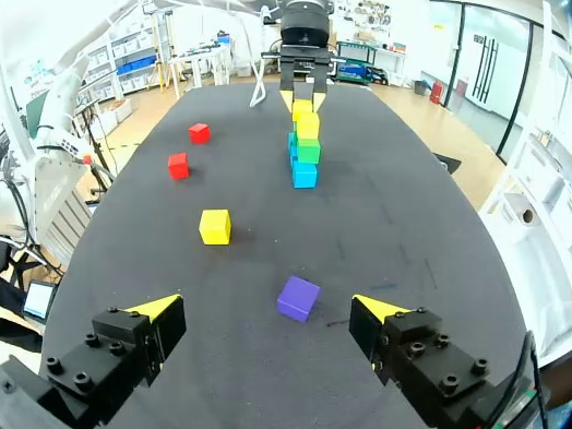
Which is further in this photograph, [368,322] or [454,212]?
[454,212]

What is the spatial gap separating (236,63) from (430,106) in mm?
3362

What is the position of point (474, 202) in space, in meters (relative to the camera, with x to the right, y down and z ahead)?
(1.585, -0.109, 1.460)

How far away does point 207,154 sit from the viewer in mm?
401

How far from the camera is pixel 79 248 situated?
0.245 m

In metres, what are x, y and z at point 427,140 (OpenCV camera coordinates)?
(1.564, -0.821, 2.110)

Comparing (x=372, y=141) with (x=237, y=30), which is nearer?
(x=372, y=141)

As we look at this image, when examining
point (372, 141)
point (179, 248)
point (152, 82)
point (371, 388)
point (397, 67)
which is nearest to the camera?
point (371, 388)

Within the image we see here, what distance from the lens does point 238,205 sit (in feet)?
1.020

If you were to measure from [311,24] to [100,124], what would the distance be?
3.005m

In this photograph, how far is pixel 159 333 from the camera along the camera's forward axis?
0.236ft

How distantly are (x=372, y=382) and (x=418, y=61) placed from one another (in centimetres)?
525.9

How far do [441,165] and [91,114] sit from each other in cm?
189.2

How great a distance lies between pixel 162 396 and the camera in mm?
139

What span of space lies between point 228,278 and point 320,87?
0.979 ft

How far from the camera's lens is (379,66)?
3.467 m

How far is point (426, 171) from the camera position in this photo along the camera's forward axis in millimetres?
383

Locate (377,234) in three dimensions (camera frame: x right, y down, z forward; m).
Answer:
(0.117, 0.025, 0.281)

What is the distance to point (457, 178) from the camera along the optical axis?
1.669 m

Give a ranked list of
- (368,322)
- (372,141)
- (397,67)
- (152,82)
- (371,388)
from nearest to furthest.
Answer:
1. (368,322)
2. (371,388)
3. (372,141)
4. (152,82)
5. (397,67)

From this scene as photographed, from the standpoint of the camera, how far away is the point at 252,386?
0.159 m

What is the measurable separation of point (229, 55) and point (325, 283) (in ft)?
12.252
